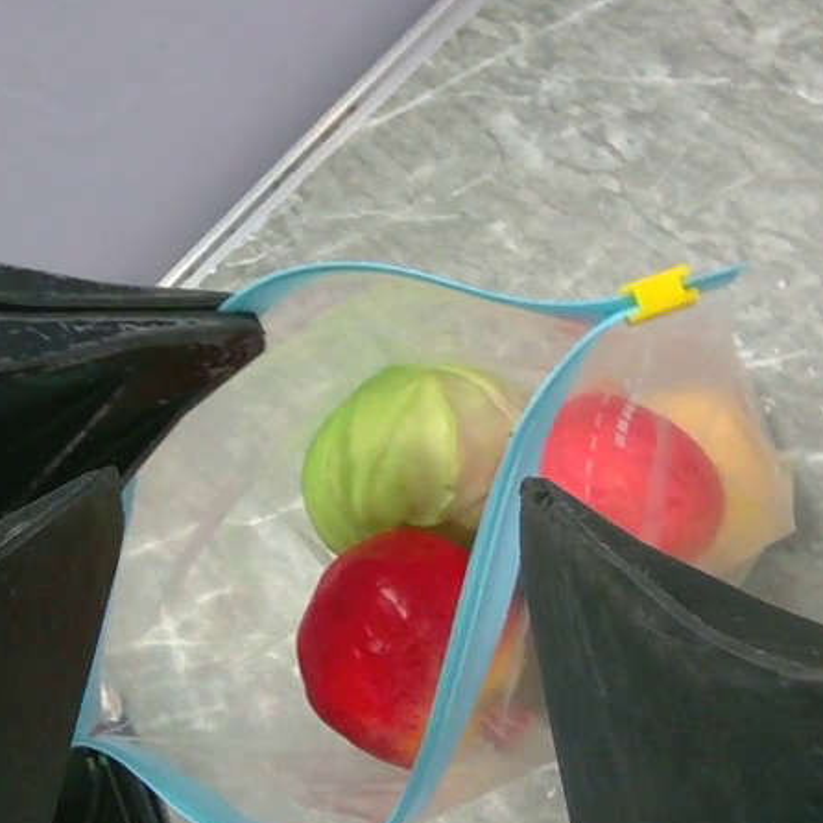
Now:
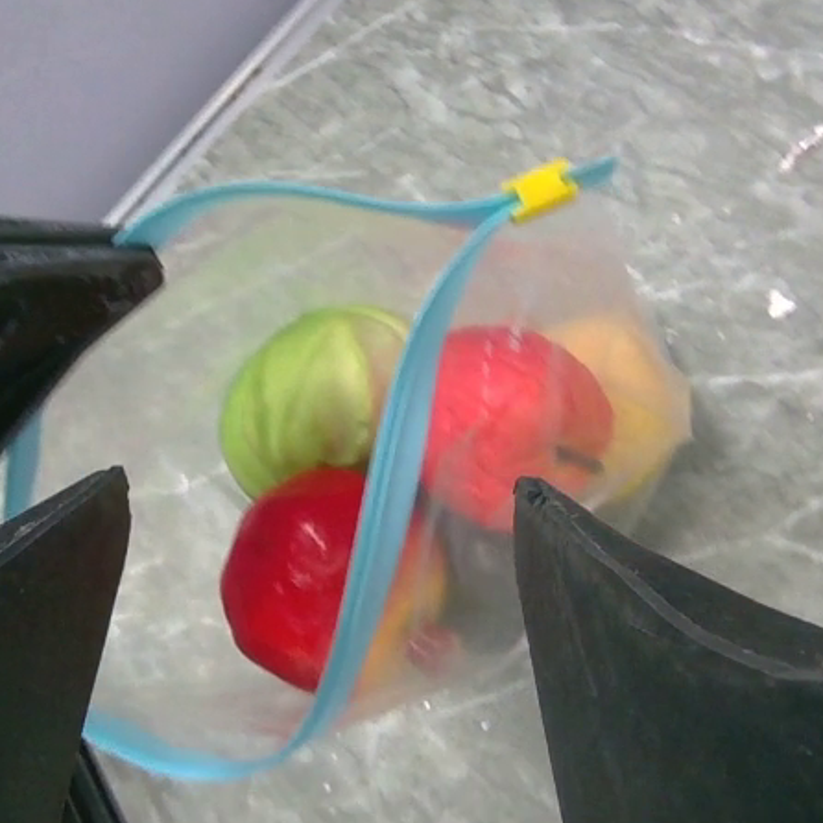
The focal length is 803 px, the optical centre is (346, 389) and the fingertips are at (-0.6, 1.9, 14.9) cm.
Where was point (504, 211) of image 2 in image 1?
[622, 313]
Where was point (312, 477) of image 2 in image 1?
[395, 538]
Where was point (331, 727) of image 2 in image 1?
[421, 813]
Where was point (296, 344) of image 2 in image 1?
[385, 398]
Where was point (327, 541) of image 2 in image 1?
[408, 609]
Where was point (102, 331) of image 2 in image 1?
[203, 394]
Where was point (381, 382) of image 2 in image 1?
[471, 447]
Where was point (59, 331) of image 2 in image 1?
[163, 395]
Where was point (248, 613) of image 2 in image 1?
[323, 674]
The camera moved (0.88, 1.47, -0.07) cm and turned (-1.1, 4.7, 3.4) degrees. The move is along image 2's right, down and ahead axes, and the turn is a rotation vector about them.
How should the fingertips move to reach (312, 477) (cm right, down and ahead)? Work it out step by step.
Same point in image 1: (395, 538)
Lens distortion: small
Corrected for the turn = (395, 538) rotated by (1.1, -4.7, -3.4) degrees = (337, 521)
Shift in y = 521 - 477 = 44 px
Pixels from centre = 521 - 389 = 132 px
Depth = (focal length × move down - pixels from centre × move ahead) / shift = (803 × 1.47 - 132 × (-0.07)) / 44 = (1180.41 - (-9.24)) / 44 = 1189.65 / 44 = 27.0 cm
Right of the camera = (x - centre x) × depth / focal length = (312 - 346) × 27.0 / 803 = -1.1 cm
Down from the camera = (y - centre y) × depth / focal length = (477 - 389) × 27.0 / 803 = 3.0 cm
Offset = (right, down, depth) - fingertips = (-1.1, 3.0, 27.0) - (-0.6, 1.9, 14.9) = (-0.5, 1.1, 12.1) cm
Would the fingertips close on that exact spot? no
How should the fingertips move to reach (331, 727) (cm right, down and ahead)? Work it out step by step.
Same point in image 1: (421, 813)
Lens distortion: small
Corrected for the turn = (421, 813) rotated by (1.1, -4.7, -3.4) degrees = (379, 788)
Shift in y = 788 - 727 = 61 px
Pixels from centre = 788 - 389 = 399 px
Depth = (focal length × move down - pixels from centre × move ahead) / shift = (803 × 1.47 - 399 × (-0.07)) / 61 = (1180.41 - (-27.93)) / 61 = 1208.34 / 61 = 19.8 cm
Right of the camera = (x - centre x) × depth / focal length = (331 - 346) × 19.8 / 803 = -0.4 cm
Down from the camera = (y - centre y) × depth / focal length = (727 - 389) × 19.8 / 803 = 8.3 cm
Offset = (right, down, depth) - fingertips = (-0.4, 8.3, 19.8) - (-0.6, 1.9, 14.9) = (0.2, 6.4, 4.9) cm
Would the fingertips close on that exact spot? no
